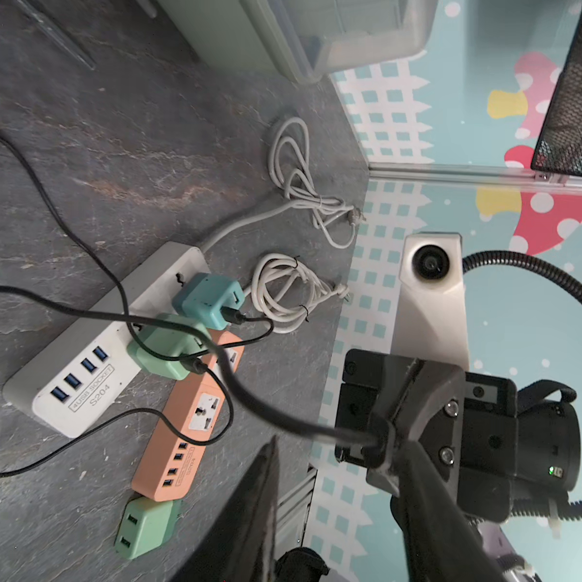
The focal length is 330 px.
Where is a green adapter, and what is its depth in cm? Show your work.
Position in the image: (148, 522)
Endpoints: (122, 520), (171, 535)
Apparent size = √((171 - 122)² + (535 - 520)²) = 51 px
True size ≈ 4.9 cm
Depth = focal length · true size / apparent size = 330 · 4.9 / 51 = 31.7 cm
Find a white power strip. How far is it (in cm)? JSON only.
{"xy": [73, 379], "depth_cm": 21.9}
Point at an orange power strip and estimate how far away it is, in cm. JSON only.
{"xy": [170, 461], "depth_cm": 30.7}
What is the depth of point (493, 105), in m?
0.60
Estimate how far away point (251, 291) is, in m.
0.42
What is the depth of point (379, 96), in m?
0.65
